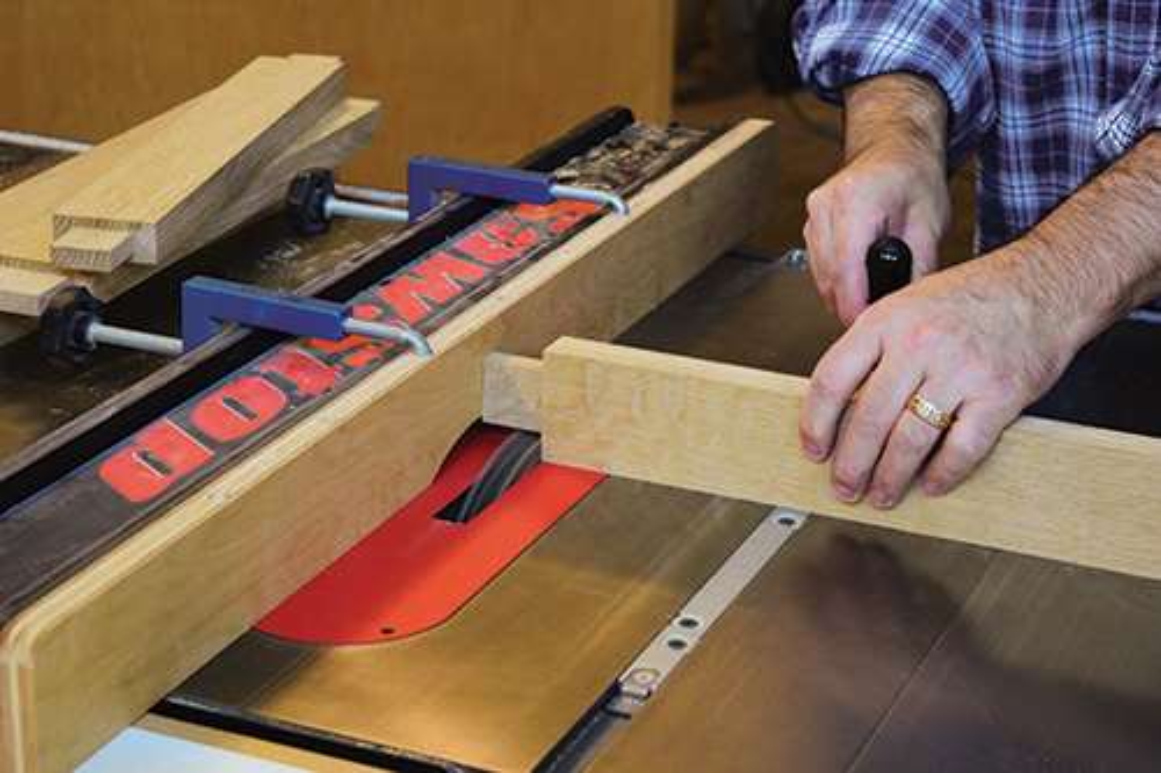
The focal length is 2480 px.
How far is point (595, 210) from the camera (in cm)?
173.3
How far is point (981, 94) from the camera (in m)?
1.834
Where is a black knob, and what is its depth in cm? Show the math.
Position in the image: (68, 326)
Edge pixels: (61, 358), (77, 286)
Span in pixels = sqrt((77 - 61)^2 + (358 - 286)^2) = 74 px
Actual span: about 4.7 cm
Depth = focal length * actual span / span in pixels = 2480 * 4.7 / 74 = 157.5 cm
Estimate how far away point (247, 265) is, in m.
1.775
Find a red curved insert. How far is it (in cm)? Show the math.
Position in the image: (428, 553)
Edge pixels: (272, 634), (600, 474)
Span in pixels = sqrt((600 - 272)^2 + (634 - 474)^2) = 365 px
Actual span: about 20.7 cm
Depth = focal length * actual span / span in pixels = 2480 * 20.7 / 365 = 140.6 cm
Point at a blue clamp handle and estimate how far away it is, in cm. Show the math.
Position in the image: (254, 312)
Edge pixels: (182, 307), (347, 316)
Span in pixels = sqrt((347 - 182)^2 + (316 - 307)^2) = 165 px
Actual span: about 9.9 cm
Depth = focal length * actual span / span in pixels = 2480 * 9.9 / 165 = 148.8 cm
